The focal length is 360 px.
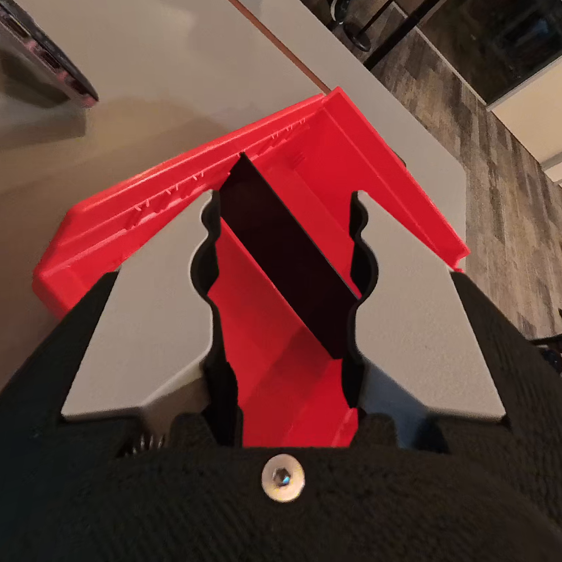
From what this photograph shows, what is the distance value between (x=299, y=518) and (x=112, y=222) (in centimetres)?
18.2

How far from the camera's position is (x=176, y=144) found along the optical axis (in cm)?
32.7

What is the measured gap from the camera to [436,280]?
3.56 inches

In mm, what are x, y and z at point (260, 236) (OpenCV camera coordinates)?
(-17, -42, 306)

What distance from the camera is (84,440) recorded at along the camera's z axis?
64mm

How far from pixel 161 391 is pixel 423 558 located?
45 mm

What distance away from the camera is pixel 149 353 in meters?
0.076

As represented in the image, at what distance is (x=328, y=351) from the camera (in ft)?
1.129

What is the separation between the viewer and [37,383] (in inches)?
2.81

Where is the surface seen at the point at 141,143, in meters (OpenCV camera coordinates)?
(-0.123, -0.125, 0.306)

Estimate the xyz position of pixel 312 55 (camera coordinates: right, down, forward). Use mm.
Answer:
(50, -360, 522)

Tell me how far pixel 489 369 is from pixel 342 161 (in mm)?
328

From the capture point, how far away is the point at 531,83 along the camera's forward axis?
3.182m

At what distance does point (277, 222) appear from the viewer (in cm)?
28.3

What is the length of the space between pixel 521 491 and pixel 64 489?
0.215 feet

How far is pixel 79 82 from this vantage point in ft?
0.819
